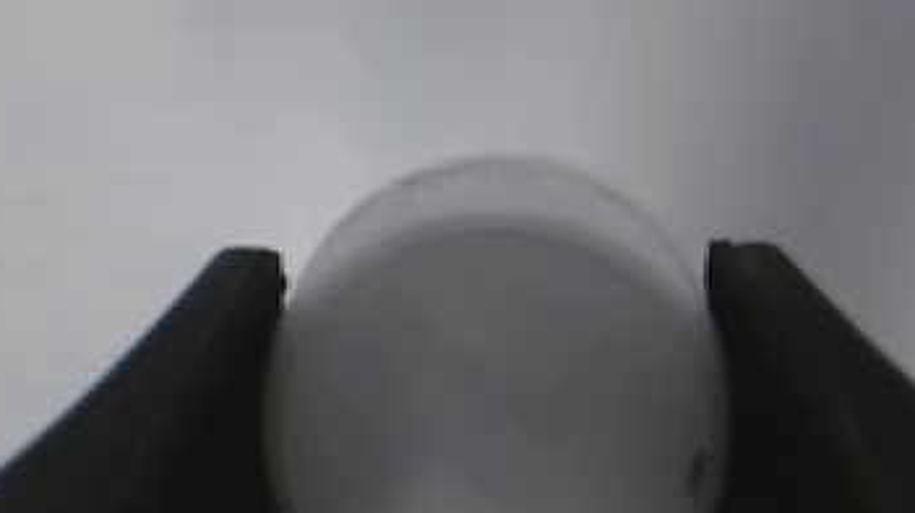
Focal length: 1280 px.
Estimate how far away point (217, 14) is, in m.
0.220
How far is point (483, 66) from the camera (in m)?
0.221
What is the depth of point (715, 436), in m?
0.104
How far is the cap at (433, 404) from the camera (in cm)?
10.6
